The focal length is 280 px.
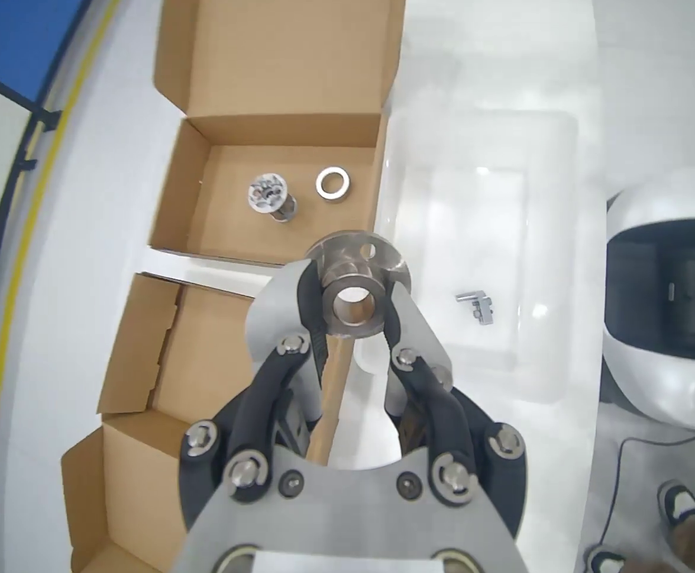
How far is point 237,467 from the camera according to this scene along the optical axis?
60 millimetres

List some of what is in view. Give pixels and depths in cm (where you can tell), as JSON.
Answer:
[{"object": "silver ring", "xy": [333, 182]}, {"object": "flanged metal bushing", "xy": [371, 256], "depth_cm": 13.6}]

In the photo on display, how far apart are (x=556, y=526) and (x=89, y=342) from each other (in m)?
1.545

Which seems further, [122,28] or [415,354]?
[122,28]

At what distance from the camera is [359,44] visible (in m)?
0.354

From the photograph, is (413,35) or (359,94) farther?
(413,35)

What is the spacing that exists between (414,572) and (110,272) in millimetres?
1484

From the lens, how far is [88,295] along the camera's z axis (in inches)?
44.98

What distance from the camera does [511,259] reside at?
0.364 m

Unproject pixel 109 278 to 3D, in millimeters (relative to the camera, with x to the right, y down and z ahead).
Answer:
(-1004, -33, 1122)

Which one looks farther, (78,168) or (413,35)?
(78,168)

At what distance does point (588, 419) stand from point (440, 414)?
36.9 centimetres

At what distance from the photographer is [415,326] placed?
106mm

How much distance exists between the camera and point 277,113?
0.389 metres

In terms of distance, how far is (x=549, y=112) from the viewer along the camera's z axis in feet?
1.223

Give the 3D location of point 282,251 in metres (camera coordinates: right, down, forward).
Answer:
(-0.099, -0.054, 0.430)

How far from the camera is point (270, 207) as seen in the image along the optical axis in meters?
0.374

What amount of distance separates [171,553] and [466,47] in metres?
0.847
